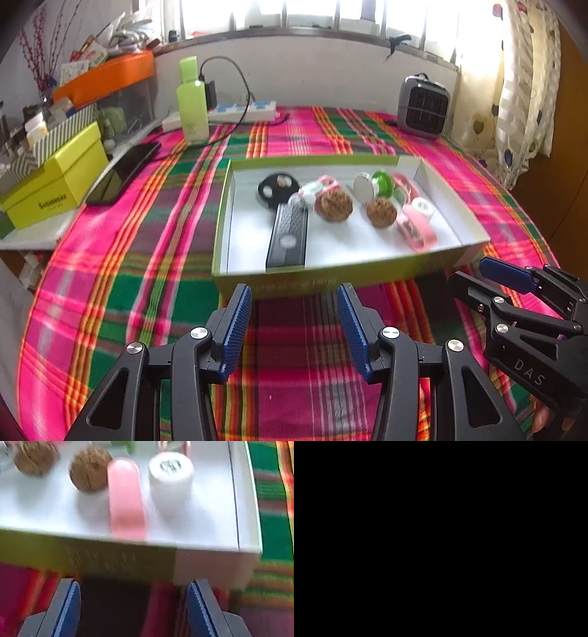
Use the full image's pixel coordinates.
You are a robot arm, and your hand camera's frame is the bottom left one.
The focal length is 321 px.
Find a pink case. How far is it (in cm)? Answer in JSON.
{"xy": [127, 497], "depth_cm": 16.8}
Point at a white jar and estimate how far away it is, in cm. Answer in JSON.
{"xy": [171, 476], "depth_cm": 18.3}
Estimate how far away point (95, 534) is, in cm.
18.2
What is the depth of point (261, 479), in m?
0.21
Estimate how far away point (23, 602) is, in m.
0.15
